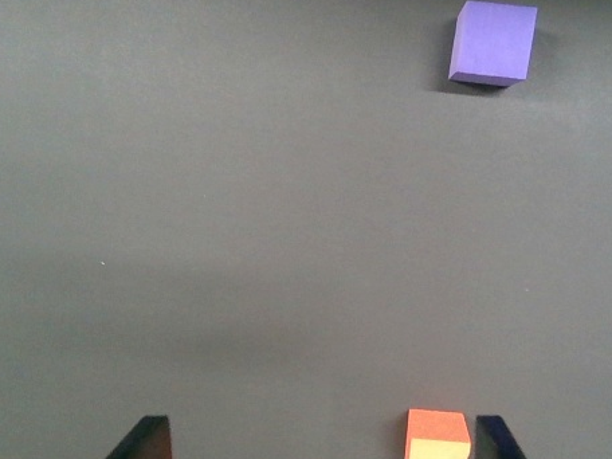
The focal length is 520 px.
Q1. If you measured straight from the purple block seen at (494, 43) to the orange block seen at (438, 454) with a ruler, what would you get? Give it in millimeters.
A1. 401 mm.

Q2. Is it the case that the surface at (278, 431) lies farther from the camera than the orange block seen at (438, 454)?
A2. Yep.

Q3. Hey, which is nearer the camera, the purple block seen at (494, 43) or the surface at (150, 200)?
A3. The purple block seen at (494, 43).

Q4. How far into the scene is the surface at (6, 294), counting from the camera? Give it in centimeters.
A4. 62.3 cm.

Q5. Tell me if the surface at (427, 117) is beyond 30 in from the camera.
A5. Nope.

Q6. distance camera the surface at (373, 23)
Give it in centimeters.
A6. 51.7 cm.

